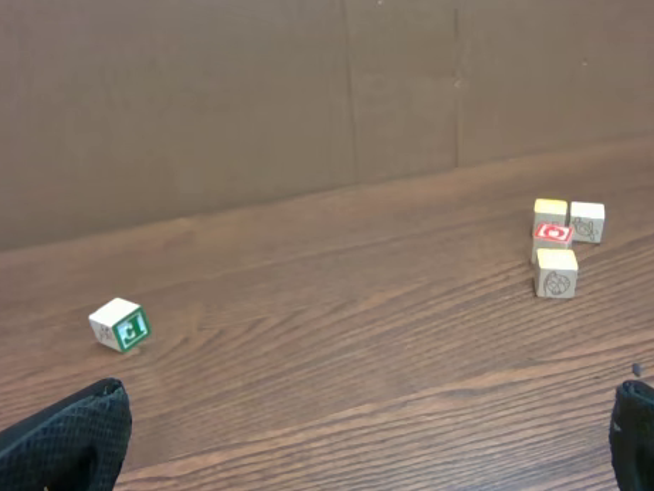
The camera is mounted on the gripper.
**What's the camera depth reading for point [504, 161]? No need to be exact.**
Maybe 0.64 m.

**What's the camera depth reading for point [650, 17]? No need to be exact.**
Maybe 0.60 m.

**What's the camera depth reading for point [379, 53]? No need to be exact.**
Maybe 0.56 m.

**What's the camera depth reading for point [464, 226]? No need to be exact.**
Maybe 0.49 m.

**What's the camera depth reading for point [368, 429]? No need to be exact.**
Maybe 0.29 m.

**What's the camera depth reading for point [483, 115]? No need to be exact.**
Maybe 0.62 m.

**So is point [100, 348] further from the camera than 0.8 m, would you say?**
no

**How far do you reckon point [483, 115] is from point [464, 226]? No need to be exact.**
0.21 m

